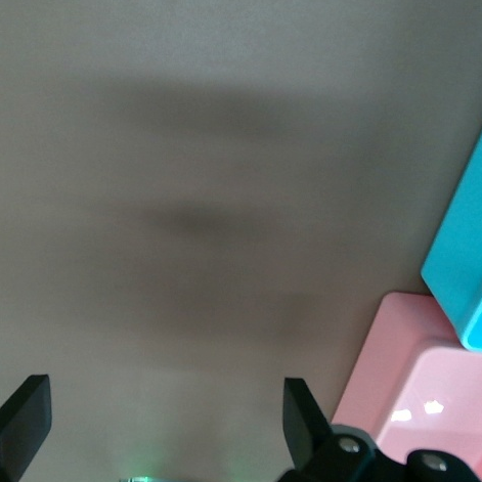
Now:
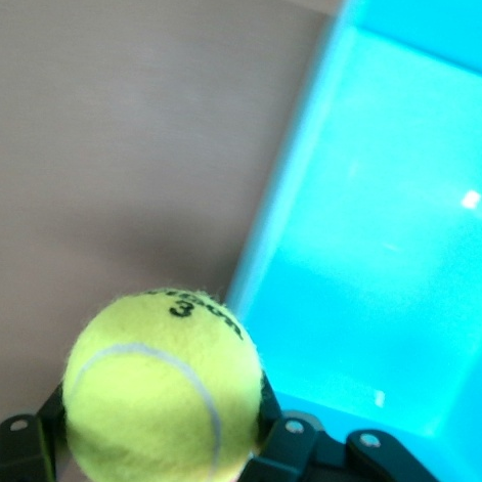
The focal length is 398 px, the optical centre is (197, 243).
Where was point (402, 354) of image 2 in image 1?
out of view
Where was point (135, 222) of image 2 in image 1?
[367, 171]
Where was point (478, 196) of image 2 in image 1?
out of view
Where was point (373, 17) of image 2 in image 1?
out of view
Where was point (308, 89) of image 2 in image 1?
out of view
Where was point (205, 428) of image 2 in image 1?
out of view
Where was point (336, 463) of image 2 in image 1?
on the gripper
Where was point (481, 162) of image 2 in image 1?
out of view
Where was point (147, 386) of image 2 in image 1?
out of view
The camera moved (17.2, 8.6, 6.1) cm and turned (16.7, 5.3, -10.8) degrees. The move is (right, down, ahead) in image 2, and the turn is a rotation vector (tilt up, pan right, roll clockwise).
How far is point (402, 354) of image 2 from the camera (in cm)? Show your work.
In image 1: out of view, so can't triangulate
Depth ≈ 33.8 cm
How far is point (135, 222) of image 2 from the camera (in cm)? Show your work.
In image 1: (367, 171)
Lens distortion: small
Corrected for the turn = (367, 171) rotated by (-16.7, -5.3, 10.8) degrees = (324, 317)
Shift in x = 324 - 135 = 189 px
Pixels from centre = 324 - 197 = 127 px
Depth = (focal length · move right - pixels from centre · move ahead) / shift = (398 · 17.2 - 127 · 6.1) / 189 = (6845.6 - 774.7) / 189 = 6070.9 / 189 = 32.1 cm
